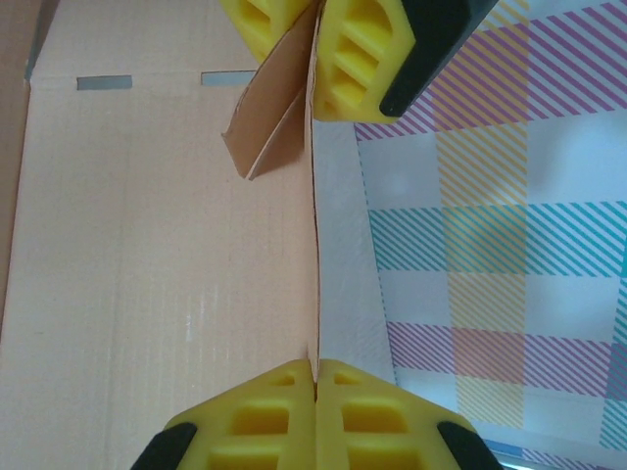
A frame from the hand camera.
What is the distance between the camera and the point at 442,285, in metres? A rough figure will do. Approx. 0.49m.
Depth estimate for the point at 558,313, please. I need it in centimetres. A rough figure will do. Approx. 45cm.
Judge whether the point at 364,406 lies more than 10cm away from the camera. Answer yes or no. No.
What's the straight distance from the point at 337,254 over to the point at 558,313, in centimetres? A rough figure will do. Approx. 28cm.
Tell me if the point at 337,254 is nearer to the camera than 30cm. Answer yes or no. No.
